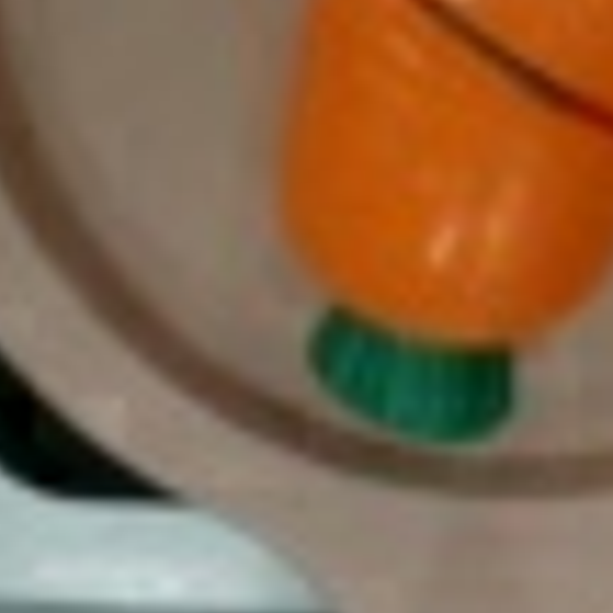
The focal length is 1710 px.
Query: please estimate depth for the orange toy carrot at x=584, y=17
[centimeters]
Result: about 13 centimeters
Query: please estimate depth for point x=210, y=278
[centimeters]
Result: about 18 centimeters
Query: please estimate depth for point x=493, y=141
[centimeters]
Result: about 14 centimeters
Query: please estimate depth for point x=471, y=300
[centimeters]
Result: about 15 centimeters
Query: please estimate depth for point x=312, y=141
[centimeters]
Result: about 15 centimeters
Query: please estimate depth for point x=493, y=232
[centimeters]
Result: about 14 centimeters
